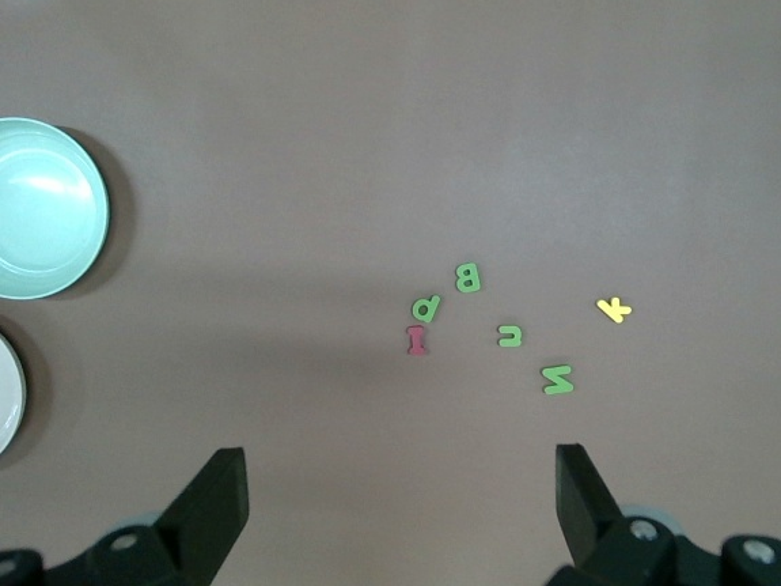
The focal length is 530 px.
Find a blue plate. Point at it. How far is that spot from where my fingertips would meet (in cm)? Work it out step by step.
Where the fingertips would meet: pixel (402, 453), depth: about 16.4 cm
Blue plate: pixel (52, 191), depth: about 58.8 cm
Forward = object depth - fingertip depth = 58.8 - 16.4 = 42.4 cm
Right of the fingertips: about -42.4 cm
Down from the fingertips: about -14.0 cm
Distance = sqrt(forward^2 + right^2 + down^2) = sqrt(42.4^2 + (-42.4)^2 + (-14.0)^2) = 61.6 cm
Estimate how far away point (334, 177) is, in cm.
58.2
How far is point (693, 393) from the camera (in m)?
0.58
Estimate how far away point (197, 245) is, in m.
0.59
